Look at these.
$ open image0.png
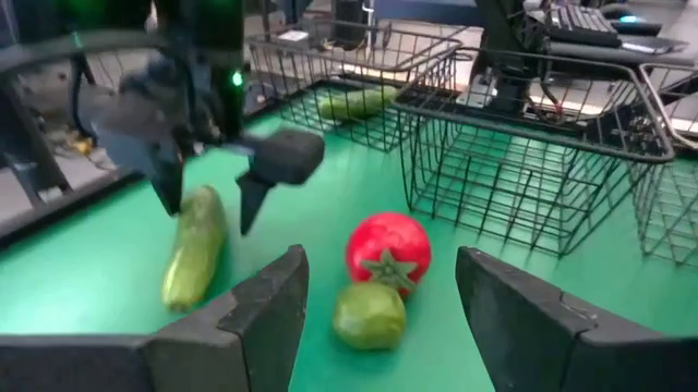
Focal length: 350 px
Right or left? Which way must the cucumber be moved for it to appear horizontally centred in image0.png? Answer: Right.
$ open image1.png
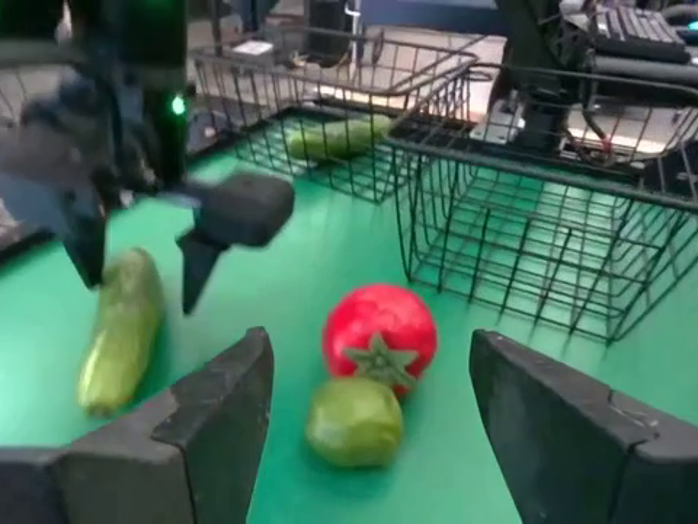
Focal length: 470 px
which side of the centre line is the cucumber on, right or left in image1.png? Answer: Left.
